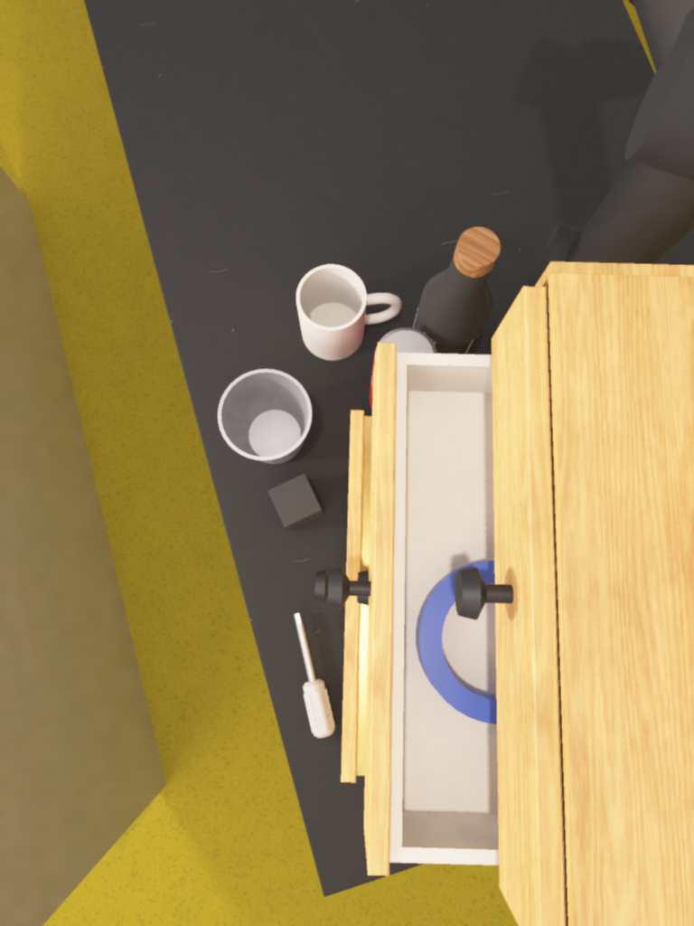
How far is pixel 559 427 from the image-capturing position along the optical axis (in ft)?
1.030

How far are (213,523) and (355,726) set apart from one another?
88.9 centimetres

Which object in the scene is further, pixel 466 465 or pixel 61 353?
pixel 61 353

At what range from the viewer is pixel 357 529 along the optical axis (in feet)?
1.862

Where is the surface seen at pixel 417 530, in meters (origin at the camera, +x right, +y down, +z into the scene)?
(0.051, 0.049, 0.472)

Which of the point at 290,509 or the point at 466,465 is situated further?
the point at 290,509

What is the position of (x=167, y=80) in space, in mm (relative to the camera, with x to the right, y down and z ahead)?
(-205, -436, 742)

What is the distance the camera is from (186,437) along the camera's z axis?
1.407 m

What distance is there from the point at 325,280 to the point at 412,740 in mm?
421

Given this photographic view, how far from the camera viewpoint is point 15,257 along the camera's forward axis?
131.2 cm

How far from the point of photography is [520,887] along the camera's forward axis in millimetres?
313

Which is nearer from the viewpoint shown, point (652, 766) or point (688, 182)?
point (652, 766)

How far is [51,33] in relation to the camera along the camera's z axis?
1588mm

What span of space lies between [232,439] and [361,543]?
0.152 meters

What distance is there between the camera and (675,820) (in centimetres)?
28.2

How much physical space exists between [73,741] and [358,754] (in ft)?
1.989

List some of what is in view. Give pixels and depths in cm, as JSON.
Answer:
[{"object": "cup", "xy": [265, 416], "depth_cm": 66.7}, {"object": "mug", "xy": [335, 307], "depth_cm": 68.9}]

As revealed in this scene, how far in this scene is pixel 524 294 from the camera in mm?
335
